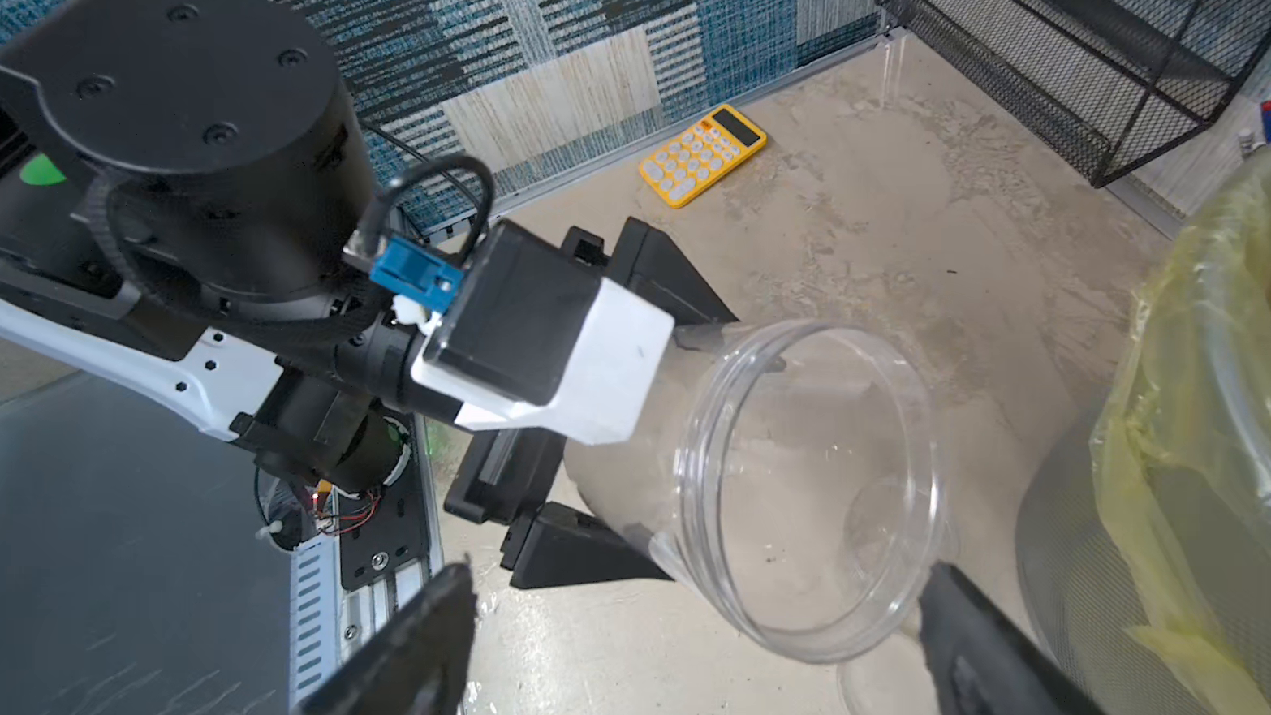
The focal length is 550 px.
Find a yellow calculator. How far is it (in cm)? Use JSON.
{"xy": [710, 148], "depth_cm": 65.1}
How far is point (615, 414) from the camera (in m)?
0.121
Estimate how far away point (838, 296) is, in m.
0.535
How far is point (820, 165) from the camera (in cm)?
62.9
